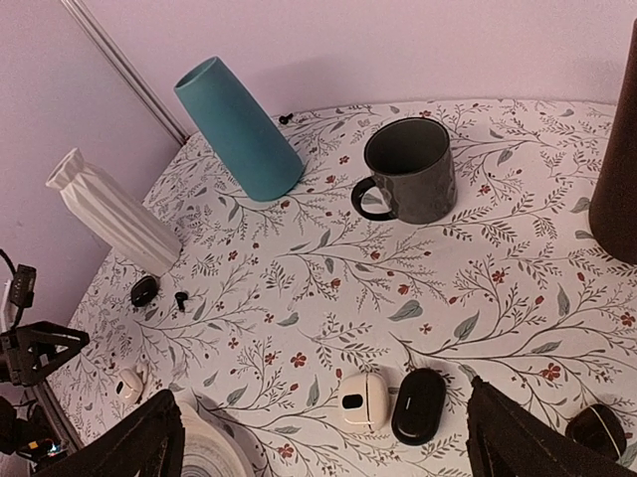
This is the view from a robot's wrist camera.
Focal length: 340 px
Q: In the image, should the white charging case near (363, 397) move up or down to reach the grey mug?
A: up
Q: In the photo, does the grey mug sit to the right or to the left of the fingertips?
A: right
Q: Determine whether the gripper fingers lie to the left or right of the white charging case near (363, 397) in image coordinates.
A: left
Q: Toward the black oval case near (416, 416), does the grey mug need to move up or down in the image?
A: down
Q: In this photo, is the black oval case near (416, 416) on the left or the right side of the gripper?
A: right
